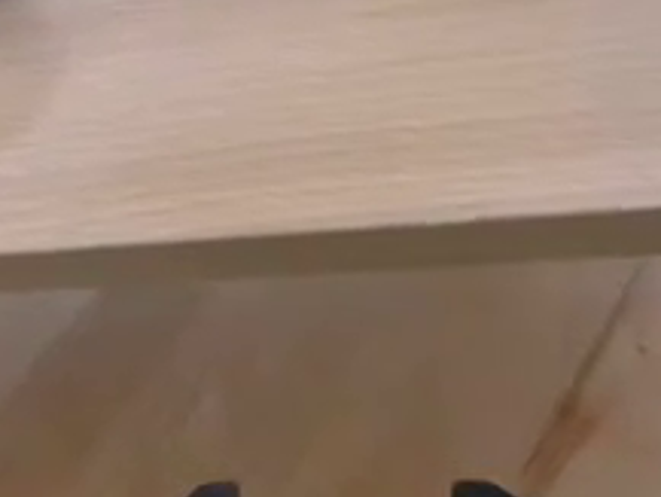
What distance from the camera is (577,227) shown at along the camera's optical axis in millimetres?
183

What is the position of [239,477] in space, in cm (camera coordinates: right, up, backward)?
(-3.1, -7.7, -32.6)

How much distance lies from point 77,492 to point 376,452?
105 millimetres

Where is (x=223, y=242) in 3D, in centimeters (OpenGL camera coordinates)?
(-2.1, 0.1, -19.4)

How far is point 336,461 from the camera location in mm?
324

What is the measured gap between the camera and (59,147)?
223 millimetres

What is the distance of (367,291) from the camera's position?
0.377 metres

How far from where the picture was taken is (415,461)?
31.9cm

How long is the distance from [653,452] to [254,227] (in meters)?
0.176

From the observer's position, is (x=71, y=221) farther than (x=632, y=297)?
No

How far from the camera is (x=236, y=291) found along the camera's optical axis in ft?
1.275

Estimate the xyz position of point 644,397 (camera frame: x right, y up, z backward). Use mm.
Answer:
(100, -49, -324)

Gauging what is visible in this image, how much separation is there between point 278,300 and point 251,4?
15.4cm

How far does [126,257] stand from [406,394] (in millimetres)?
163

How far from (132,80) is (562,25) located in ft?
0.320

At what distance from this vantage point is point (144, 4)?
0.260 metres

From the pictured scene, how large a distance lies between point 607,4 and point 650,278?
0.518ft

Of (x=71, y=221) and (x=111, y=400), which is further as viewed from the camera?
(x=111, y=400)

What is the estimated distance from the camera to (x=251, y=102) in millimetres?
223

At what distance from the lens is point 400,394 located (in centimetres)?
34.0
